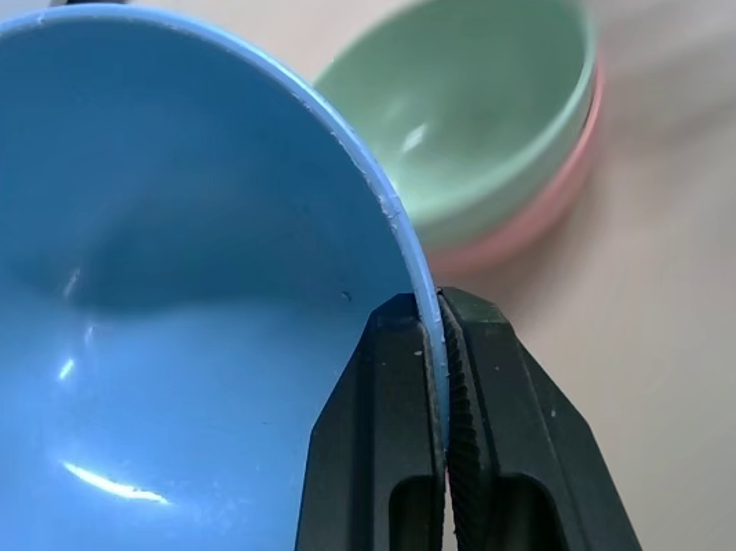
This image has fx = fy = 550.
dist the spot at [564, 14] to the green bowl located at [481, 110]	6cm
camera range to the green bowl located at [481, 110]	27cm
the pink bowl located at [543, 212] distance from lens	21cm
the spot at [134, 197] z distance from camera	13cm
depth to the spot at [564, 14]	21cm
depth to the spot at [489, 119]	27cm
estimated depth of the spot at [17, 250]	13cm
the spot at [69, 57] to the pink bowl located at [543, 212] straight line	16cm
